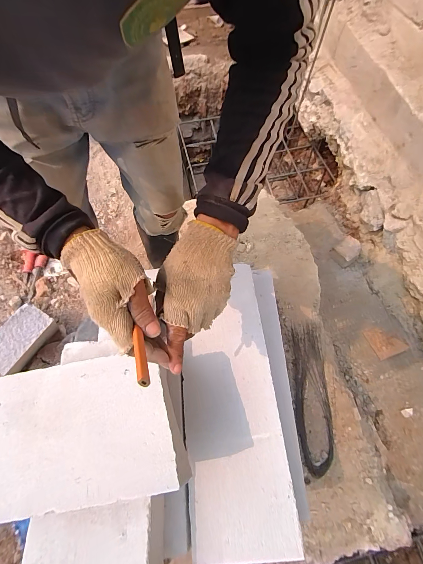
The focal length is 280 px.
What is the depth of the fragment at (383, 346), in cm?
121.2
